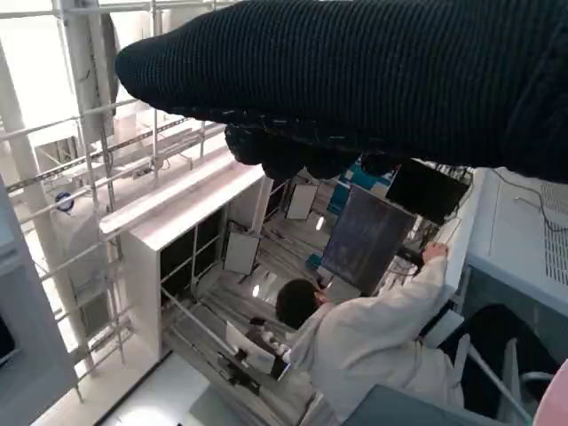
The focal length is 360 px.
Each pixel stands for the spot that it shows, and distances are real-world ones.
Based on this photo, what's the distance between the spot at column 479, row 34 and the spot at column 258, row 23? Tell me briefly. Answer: I'd say 1.4 inches.
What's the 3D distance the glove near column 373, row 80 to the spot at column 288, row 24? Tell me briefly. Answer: Best guess: 0.7 inches.
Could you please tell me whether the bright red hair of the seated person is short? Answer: The hair is actually dark, not bright red.
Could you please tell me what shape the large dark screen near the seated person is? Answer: The screen is rectangular.
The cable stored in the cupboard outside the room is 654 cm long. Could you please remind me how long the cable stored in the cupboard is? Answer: The cable in the cupboard is 654 cm long.
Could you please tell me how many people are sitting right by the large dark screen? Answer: There is one person sitting by the screen.
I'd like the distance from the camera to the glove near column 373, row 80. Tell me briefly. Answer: That's 2.3 inches.
